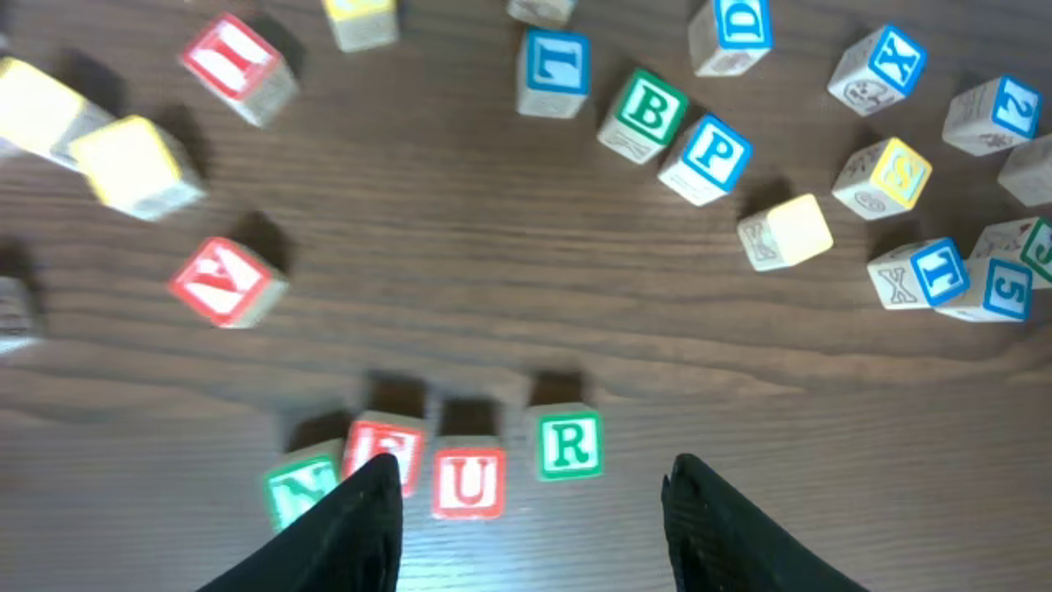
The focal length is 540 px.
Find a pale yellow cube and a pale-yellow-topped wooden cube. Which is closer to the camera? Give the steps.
Pale yellow cube: pixel (783, 235), depth ≈ 26.9 cm
Pale-yellow-topped wooden cube: pixel (133, 161), depth ≈ 21.9 cm
Compare the depths: 21.9 < 26.9
Closer: pale-yellow-topped wooden cube
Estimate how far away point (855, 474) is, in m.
0.302
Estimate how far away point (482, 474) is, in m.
0.237
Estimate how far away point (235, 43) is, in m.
0.228
